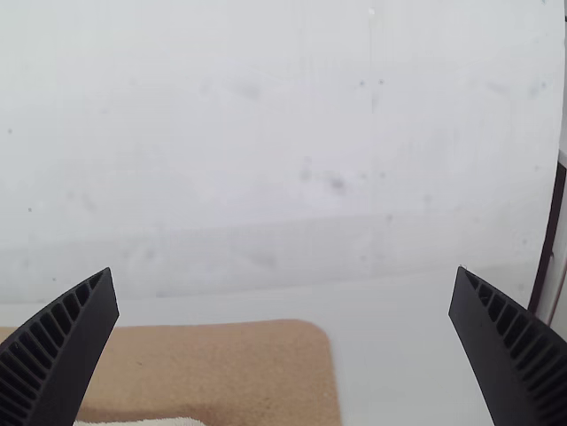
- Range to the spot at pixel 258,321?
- The spot at pixel 258,321 lies at roughly 0.480 m from the camera.
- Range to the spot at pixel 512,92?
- The spot at pixel 512,92 lies at roughly 0.710 m from the camera.
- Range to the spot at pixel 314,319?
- The spot at pixel 314,319 lies at roughly 0.482 m from the camera.
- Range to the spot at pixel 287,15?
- The spot at pixel 287,15 lies at roughly 0.650 m from the camera.
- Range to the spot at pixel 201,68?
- The spot at pixel 201,68 lies at roughly 0.684 m from the camera.
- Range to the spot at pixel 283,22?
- The spot at pixel 283,22 lies at roughly 0.656 m from the camera.
